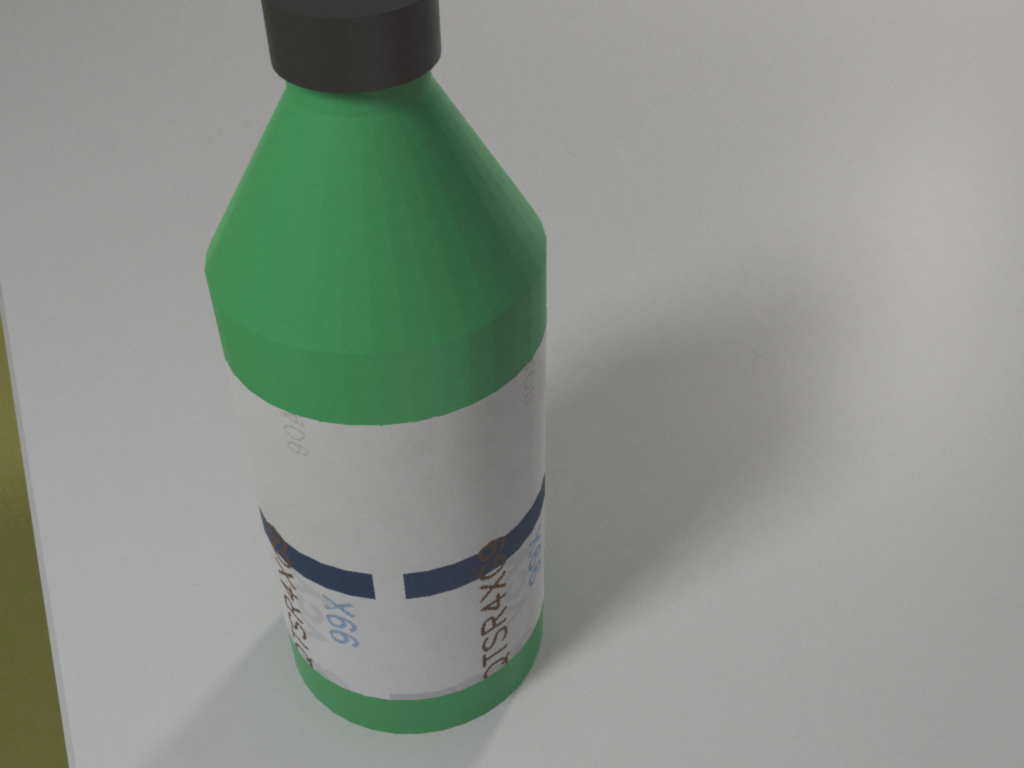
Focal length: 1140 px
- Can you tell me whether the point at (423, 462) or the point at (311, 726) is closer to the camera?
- the point at (423, 462)
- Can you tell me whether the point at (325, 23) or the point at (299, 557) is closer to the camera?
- the point at (325, 23)
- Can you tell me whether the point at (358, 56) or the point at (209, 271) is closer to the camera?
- the point at (358, 56)
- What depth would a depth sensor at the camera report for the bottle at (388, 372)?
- 20.6 cm
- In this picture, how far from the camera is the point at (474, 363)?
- 21.2 cm
